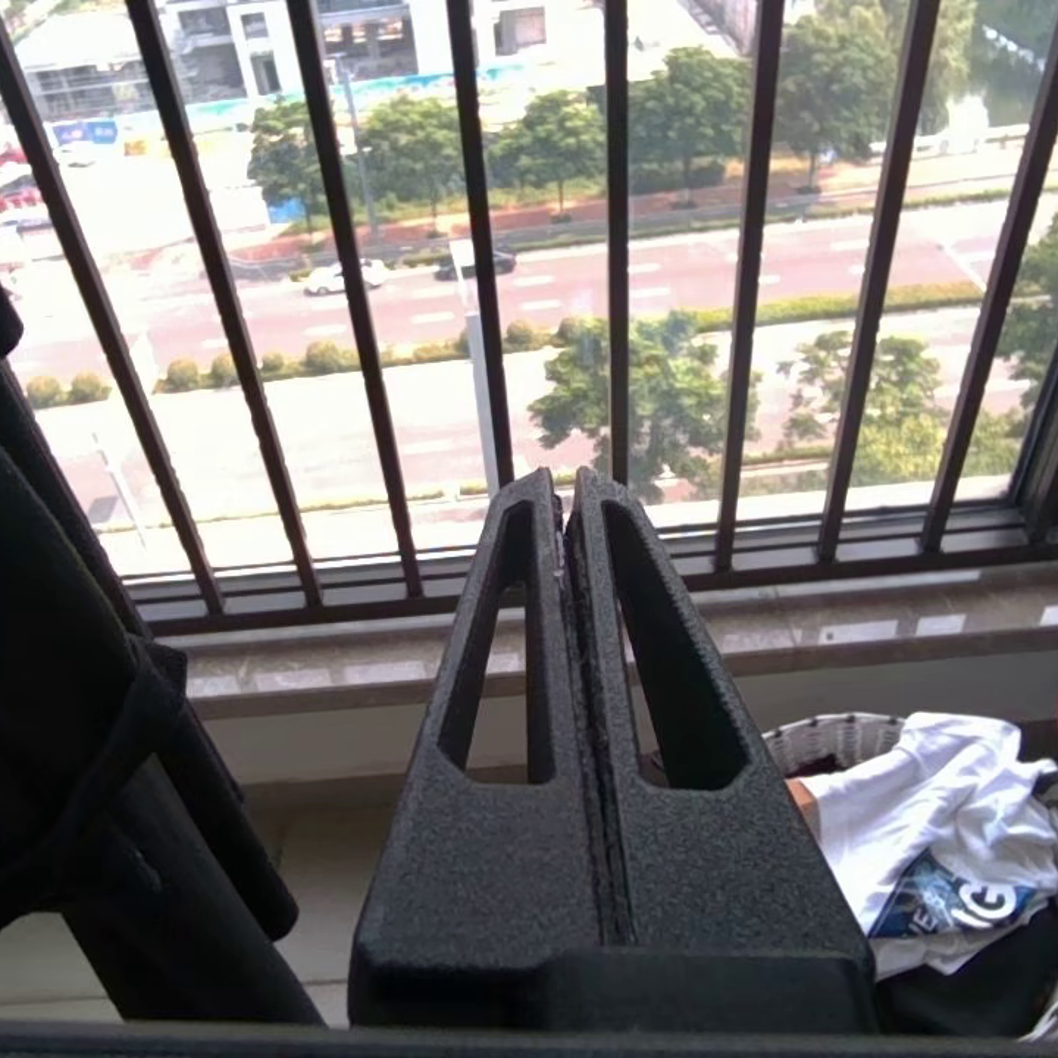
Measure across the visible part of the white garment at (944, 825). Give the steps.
Real size ≈ 21.1 cm
Edges: (902, 727), (994, 939)
Size in the image = √((994 − 902)² + (939 − 727)²) = 231 px
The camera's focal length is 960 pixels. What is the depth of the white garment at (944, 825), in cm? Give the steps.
Distance = focal length × real size ÷ size in the image = 960 × 21.1 ÷ 231 = 87.7 cm
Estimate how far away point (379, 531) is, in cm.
122.2
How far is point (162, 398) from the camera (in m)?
1.098
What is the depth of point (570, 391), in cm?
108.6
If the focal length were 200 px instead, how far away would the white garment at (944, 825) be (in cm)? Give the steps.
Distance = focal length × real size ÷ size in the image = 200 × 21.1 ÷ 231 = 18.3 cm
